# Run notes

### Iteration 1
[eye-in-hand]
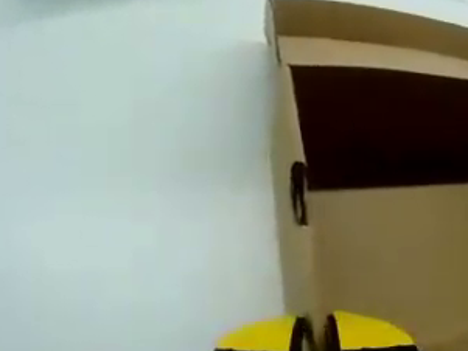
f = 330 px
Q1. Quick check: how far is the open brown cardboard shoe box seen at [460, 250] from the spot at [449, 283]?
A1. 0.027 metres.


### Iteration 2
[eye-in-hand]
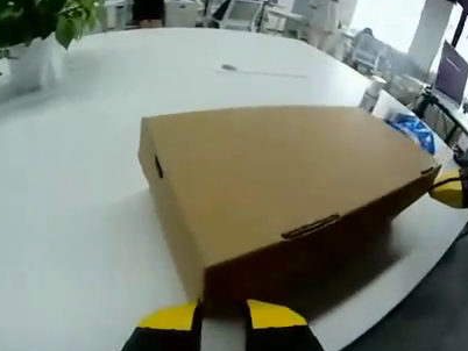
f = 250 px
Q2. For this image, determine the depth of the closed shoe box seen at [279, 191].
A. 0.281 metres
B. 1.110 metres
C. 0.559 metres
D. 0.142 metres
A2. D

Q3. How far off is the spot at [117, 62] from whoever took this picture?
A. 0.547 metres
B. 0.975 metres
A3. A

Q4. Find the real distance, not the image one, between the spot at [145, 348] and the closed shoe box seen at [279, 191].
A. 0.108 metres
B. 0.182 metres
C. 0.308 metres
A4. A

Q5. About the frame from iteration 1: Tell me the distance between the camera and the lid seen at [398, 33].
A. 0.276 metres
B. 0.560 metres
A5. A

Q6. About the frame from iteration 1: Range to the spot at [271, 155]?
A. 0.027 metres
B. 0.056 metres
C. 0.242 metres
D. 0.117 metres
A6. C

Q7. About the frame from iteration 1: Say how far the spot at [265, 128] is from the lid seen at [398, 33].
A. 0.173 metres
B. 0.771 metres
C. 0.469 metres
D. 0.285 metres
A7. A

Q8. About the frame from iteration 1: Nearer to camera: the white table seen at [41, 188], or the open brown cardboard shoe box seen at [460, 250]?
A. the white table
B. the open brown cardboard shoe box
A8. B

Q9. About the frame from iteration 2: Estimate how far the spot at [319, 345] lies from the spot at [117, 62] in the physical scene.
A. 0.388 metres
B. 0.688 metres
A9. B

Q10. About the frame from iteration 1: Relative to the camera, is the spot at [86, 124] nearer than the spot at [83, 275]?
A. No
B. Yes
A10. A

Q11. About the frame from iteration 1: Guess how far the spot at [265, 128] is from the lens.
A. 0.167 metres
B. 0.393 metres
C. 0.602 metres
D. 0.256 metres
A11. D

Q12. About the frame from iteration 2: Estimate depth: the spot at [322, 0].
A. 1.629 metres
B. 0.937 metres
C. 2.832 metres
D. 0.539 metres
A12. C

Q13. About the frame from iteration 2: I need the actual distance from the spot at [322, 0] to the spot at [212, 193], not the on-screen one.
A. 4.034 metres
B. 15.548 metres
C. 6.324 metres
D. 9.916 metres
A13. A

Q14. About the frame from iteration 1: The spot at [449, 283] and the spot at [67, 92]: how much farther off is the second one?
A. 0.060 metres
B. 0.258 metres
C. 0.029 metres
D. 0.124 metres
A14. D

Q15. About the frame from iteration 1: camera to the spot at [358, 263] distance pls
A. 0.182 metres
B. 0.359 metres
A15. A

